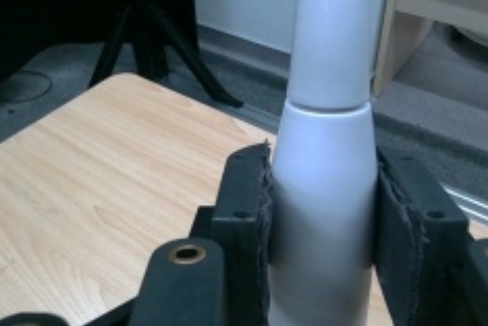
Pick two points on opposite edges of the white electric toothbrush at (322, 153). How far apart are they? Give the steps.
True size ≈ 2.0 cm
Edges: (273, 152), (374, 155)
Size in the image = sqrt((374 - 273)^2 + (155 - 152)^2) = 101 px
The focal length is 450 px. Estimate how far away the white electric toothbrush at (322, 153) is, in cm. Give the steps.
Depth = focal length * true size / size in the image = 450 * 2.0 / 101 = 8.9 cm
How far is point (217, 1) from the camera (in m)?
1.663
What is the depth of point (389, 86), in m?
1.586
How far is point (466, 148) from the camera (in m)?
1.356
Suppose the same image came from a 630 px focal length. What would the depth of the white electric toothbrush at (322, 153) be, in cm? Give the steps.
Depth = focal length * true size / size in the image = 630 * 2.0 / 101 = 12.5 cm
